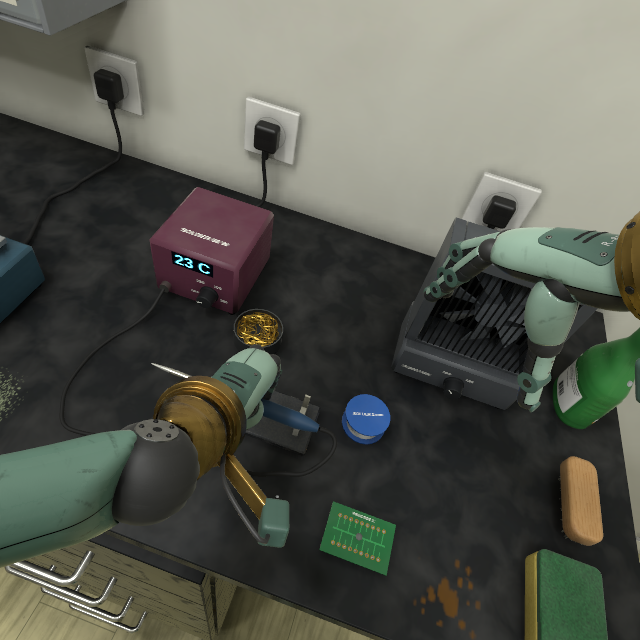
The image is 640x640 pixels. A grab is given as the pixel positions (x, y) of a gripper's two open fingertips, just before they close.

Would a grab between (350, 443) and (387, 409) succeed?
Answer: Yes

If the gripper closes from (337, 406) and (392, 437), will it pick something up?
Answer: Yes

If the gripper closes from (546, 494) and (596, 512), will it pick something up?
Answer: Yes

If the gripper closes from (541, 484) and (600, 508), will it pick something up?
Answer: Yes

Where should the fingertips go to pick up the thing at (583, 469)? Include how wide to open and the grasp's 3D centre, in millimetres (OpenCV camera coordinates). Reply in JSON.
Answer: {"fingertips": [[537, 486], [605, 510]], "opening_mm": 81, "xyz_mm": [292, 207, 536]}

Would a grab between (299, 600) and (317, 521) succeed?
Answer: No

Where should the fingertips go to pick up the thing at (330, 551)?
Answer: [[349, 576], [366, 503]]

